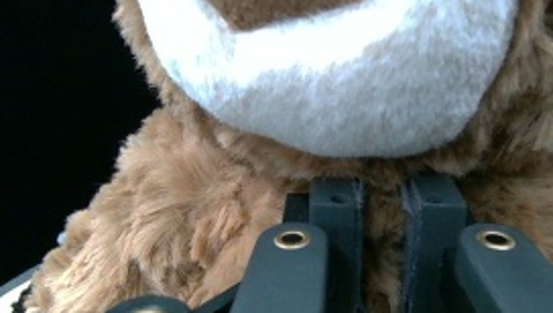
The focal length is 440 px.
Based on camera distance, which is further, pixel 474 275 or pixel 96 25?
pixel 96 25

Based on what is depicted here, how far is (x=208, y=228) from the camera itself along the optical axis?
100mm

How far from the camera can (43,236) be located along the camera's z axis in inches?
55.39

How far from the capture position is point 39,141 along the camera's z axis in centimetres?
128.1

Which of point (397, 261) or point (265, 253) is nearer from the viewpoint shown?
point (265, 253)

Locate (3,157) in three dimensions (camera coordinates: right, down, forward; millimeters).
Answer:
(-712, 3, 1252)

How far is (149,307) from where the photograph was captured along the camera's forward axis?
0.213 ft

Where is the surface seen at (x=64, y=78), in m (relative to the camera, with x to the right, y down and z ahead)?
(-0.556, -0.207, 1.244)

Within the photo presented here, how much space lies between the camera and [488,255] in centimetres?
6.8

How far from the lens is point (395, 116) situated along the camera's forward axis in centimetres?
7.7

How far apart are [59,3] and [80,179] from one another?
1.650 feet

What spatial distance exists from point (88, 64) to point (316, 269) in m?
1.320

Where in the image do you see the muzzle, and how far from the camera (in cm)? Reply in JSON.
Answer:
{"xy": [330, 64], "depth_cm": 7.3}

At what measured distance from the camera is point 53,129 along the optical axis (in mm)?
1285

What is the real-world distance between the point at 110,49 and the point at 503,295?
1334 mm

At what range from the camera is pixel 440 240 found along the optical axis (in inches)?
3.13

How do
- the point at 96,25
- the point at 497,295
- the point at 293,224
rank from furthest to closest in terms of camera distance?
1. the point at 96,25
2. the point at 293,224
3. the point at 497,295

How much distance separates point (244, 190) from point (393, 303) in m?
0.042
